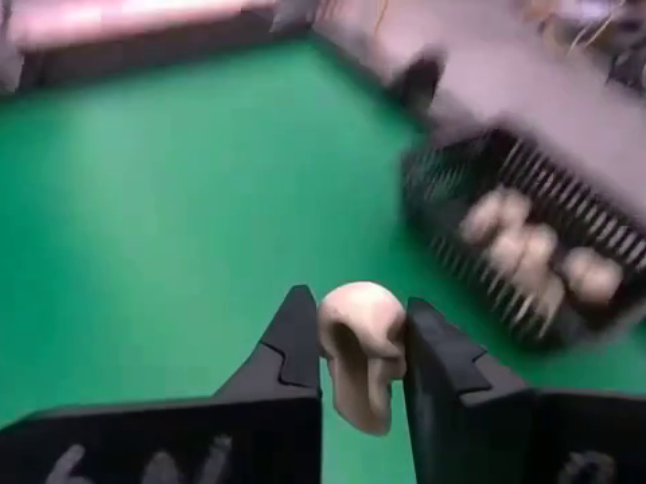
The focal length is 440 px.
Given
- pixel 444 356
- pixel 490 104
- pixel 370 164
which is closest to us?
pixel 444 356

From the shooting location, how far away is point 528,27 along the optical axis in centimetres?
264.4

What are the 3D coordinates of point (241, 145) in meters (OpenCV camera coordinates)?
(-0.065, -0.077, 0.349)

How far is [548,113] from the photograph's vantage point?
2009 millimetres

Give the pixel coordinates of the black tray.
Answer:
[543,256]

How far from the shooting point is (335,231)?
0.981ft

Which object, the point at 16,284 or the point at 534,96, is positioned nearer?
the point at 16,284

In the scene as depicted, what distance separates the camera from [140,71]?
401 millimetres

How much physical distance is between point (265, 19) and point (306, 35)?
0.150 feet

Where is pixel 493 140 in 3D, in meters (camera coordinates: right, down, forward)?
(0.124, -0.074, 0.318)

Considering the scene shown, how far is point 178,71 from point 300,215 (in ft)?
0.686

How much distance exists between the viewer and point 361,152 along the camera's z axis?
14.14 inches

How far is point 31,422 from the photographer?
0.034 meters

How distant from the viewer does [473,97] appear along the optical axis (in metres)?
2.051

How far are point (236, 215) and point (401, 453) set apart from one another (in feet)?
0.592

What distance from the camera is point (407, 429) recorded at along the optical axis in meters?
0.211

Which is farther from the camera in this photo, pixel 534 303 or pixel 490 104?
pixel 490 104

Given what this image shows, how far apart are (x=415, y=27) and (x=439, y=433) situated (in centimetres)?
278.8
